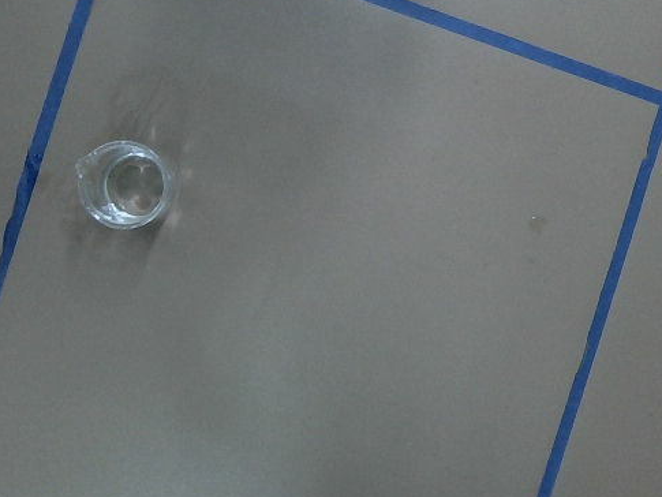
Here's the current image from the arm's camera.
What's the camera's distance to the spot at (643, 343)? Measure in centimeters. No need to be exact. 46 cm or so.
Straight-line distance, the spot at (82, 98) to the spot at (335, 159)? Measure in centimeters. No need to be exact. roughly 17 cm
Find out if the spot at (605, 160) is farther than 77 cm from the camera no
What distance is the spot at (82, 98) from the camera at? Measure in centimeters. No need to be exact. I'd estimate 40 cm.
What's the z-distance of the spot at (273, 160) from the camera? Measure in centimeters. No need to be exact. Its depth is about 42 cm.
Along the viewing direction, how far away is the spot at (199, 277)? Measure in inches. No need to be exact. Close to 17 in.
